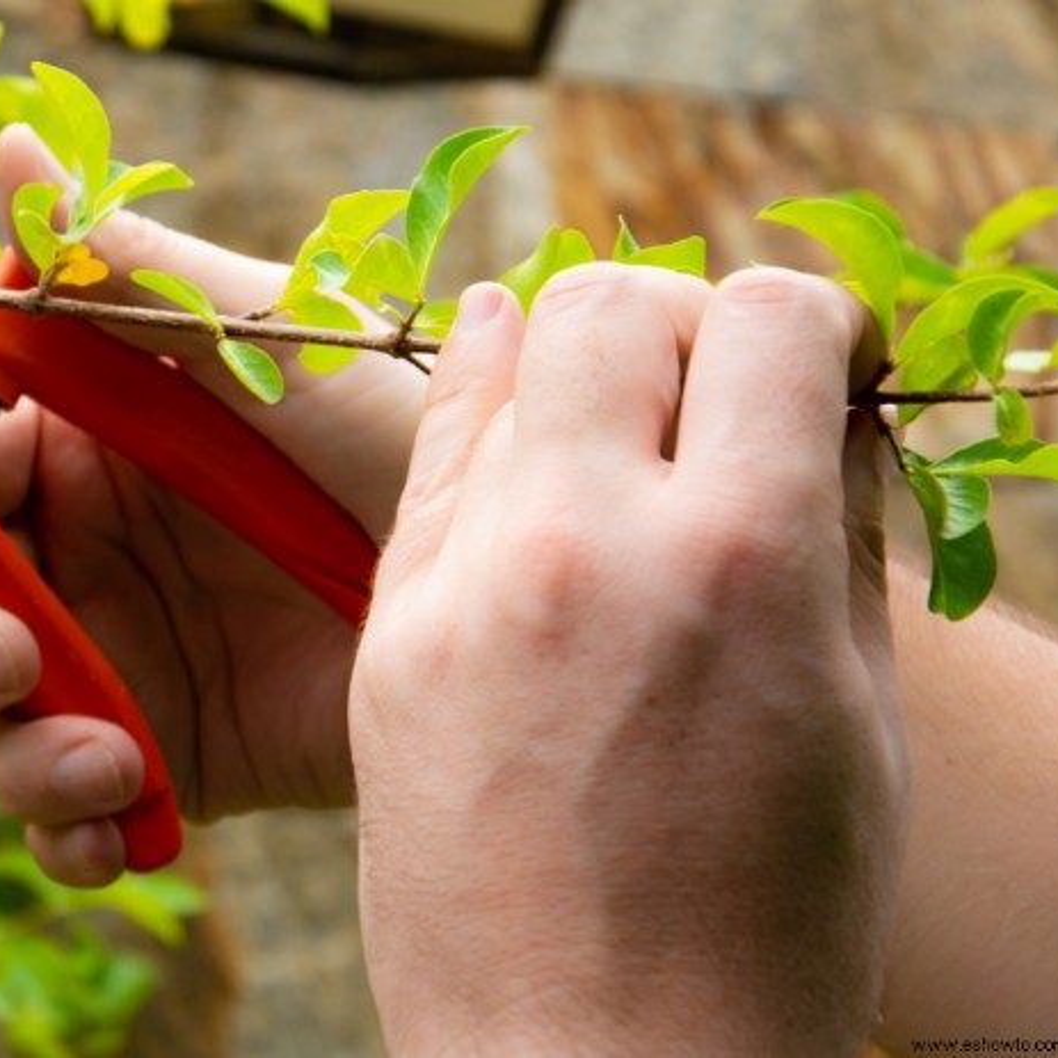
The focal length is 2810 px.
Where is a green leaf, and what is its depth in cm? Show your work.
Location: (972, 307)
Edge pixels: (899, 346), (1056, 291)
Size in the image = sqrt((1056 - 899)^2 + (346 - 291)^2) = 166 px
Physical size: about 2.7 cm
Distance from the camera = focal length * physical size / size in the image = 2810 * 2.7 / 166 = 45.7 cm
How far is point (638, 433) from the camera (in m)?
0.442
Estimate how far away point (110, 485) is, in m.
0.654
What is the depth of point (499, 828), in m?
0.436
